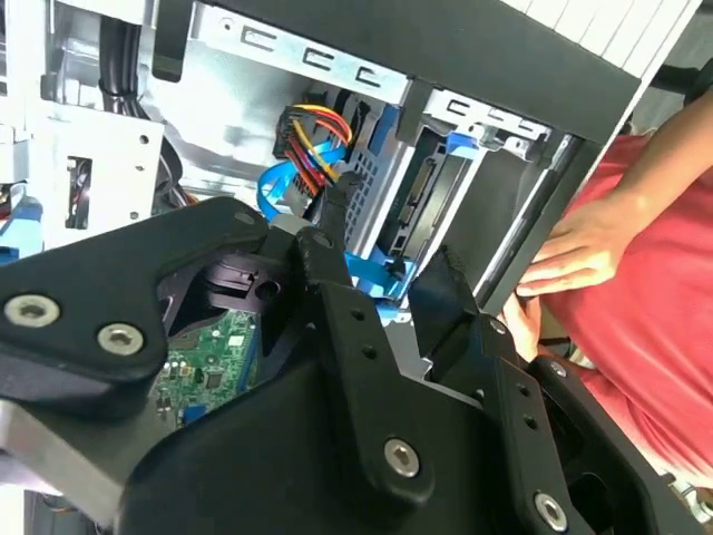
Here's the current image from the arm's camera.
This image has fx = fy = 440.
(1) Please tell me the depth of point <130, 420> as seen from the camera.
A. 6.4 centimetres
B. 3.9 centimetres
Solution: A
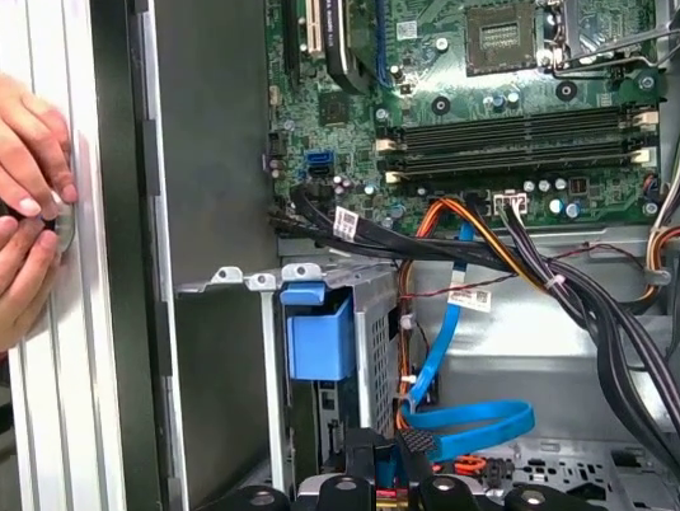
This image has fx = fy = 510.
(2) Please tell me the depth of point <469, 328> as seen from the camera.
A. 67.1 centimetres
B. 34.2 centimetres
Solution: B
